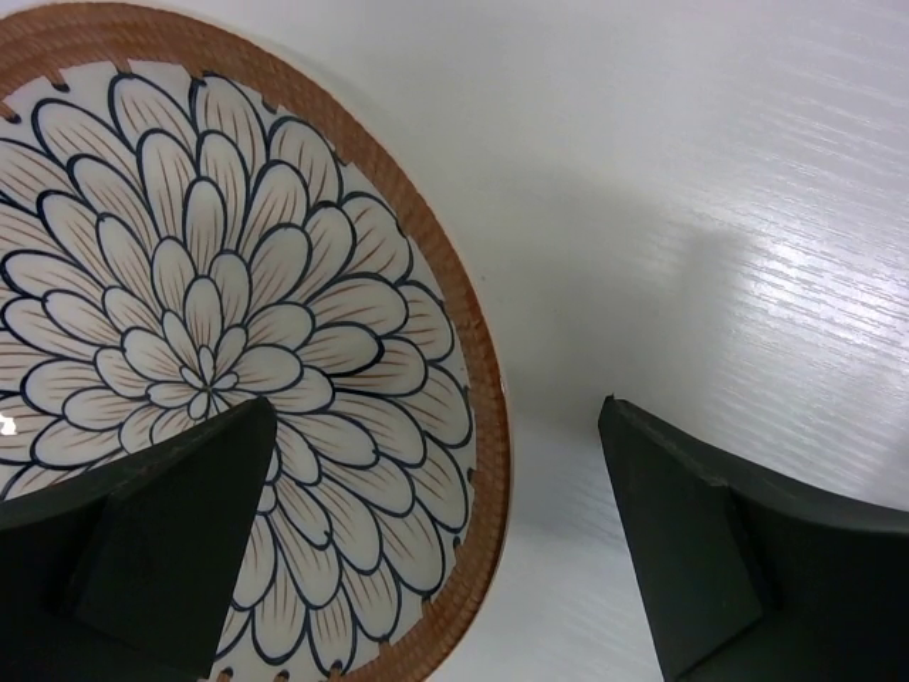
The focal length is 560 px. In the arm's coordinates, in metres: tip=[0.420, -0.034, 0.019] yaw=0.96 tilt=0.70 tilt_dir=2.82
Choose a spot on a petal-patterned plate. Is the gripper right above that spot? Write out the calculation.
Petal-patterned plate: at (216, 245)
Going straight down, the gripper lands at: (438, 405)
Gap right in the image ≈ -0.064 m
Gap up in the image ≈ 0.044 m
Image right, in the arm's axes = (cos(yaw), sin(yaw)) = (cos(0.96), sin(0.96)) = (0.574, 0.819)
Image up, in the arm's axes = (-sin(yaw), cos(yaw)) = (-0.819, 0.574)
Move = gap right × image right + gap up × image up = -0.064 × (0.574, 0.819) + 0.044 × (-0.819, 0.574) = (-0.073, -0.027) m
New position = tip + move = (0.420, -0.034) + (-0.073, -0.027) = (0.347, -0.061) m
Length of the move = √((-0.073)² + (-0.027)²) = 0.078 m
Lined up (within 0.02 m)? 0.078 ≥ 0.02, so no
